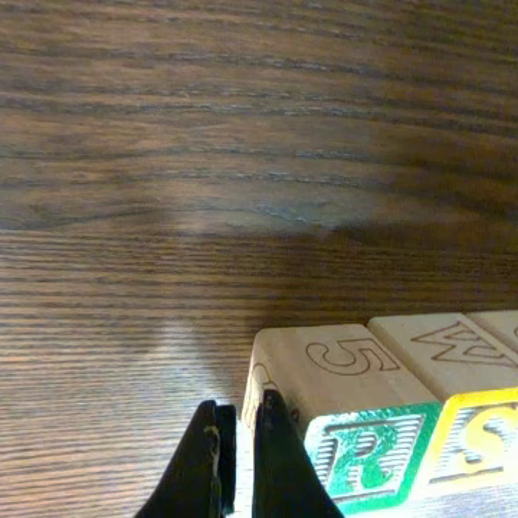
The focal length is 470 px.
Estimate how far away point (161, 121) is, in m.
0.087
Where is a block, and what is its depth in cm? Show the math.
Position in the image: (363, 407)
Edges: (258, 333), (415, 474)
Span in pixels = sqrt((415 - 258)^2 + (474 - 333)^2) = 211 px
True span ≈ 4.4 cm
Distance = focal length * true span / span in pixels = 470 * 4.4 / 211 = 9.8 cm
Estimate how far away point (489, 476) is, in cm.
10.6
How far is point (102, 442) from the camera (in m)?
0.114
